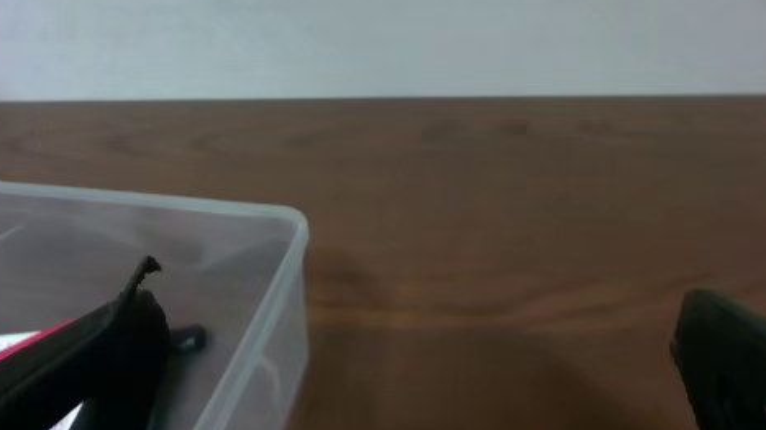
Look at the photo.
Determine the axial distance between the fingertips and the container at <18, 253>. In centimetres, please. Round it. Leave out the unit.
21
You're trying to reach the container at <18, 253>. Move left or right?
left
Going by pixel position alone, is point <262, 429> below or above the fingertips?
below
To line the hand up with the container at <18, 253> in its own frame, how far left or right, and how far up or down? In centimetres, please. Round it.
left 26, then down 14
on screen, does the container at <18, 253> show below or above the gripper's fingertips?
above
